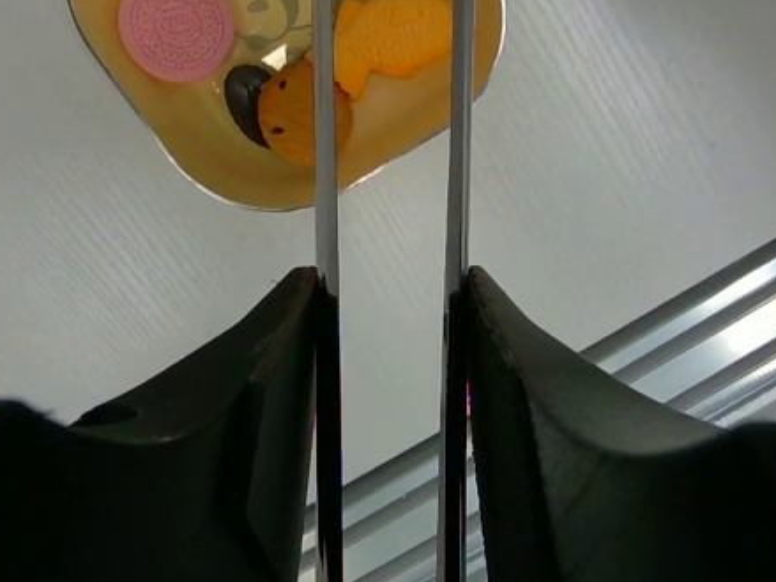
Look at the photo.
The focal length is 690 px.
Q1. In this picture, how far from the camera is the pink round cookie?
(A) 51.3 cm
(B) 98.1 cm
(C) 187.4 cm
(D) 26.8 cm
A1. D

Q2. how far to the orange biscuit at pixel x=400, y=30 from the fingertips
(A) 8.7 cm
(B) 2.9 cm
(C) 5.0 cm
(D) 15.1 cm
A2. D

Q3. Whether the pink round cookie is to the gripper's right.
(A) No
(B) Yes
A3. A

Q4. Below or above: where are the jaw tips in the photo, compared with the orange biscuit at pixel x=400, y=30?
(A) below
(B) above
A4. A

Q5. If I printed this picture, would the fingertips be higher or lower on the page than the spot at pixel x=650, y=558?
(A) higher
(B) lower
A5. A

